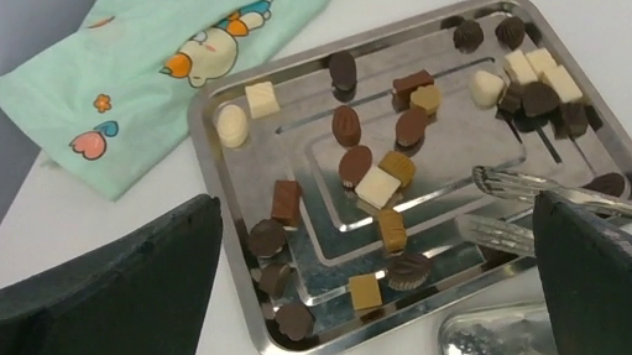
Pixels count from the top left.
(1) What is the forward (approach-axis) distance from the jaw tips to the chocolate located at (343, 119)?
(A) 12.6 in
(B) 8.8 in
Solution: B
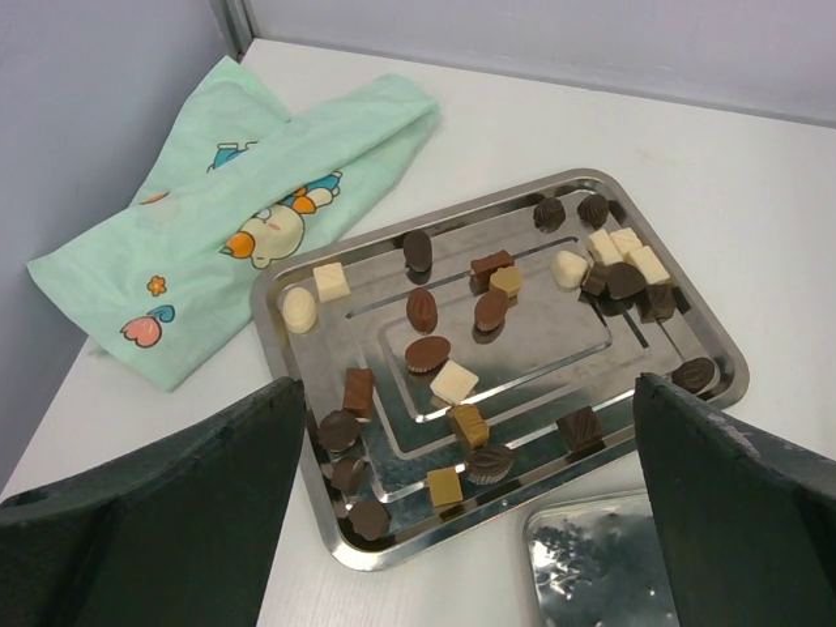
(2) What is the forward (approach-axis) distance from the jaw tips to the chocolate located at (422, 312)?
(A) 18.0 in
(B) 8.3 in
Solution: B
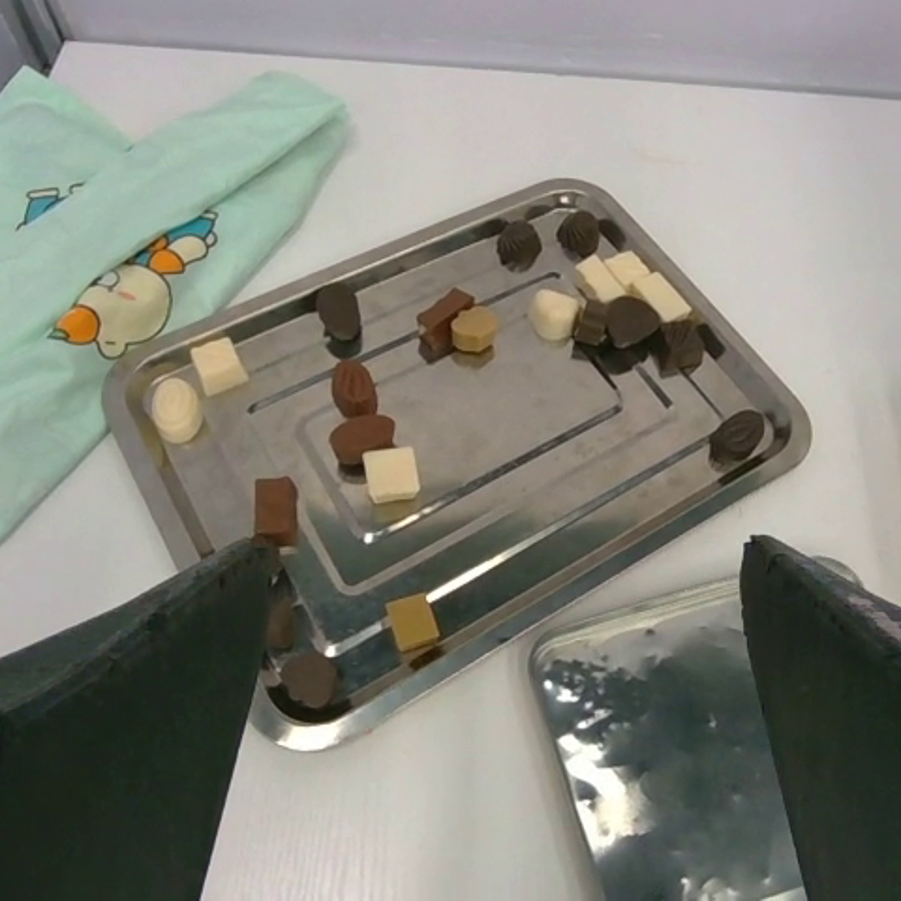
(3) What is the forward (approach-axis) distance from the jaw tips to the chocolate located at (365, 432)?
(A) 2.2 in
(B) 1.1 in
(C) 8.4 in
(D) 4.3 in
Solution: C
